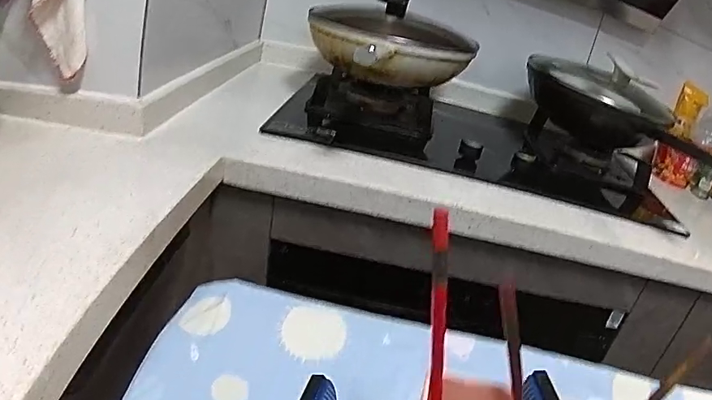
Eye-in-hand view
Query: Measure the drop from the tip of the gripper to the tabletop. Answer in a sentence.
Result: The drop is 9.5 inches.
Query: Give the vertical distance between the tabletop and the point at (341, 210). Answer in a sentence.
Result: It's 0.0 inches up.
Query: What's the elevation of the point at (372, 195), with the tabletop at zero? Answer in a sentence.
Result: It's 1.5 inches up.
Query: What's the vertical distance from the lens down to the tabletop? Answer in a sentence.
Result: It's 13.3 inches up.
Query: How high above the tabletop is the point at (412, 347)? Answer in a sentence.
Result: It's 0.7 inches up.
